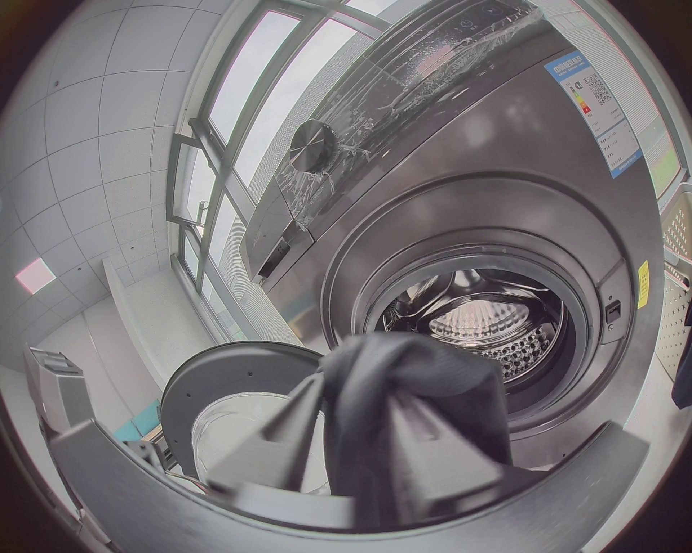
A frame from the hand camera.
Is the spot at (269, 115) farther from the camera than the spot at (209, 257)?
No

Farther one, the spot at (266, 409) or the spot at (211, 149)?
The spot at (211, 149)

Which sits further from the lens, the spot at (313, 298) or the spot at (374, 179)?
The spot at (313, 298)

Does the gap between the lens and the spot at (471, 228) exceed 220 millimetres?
No

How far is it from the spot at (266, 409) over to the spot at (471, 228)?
371 millimetres

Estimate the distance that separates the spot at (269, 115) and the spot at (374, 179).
1490 millimetres

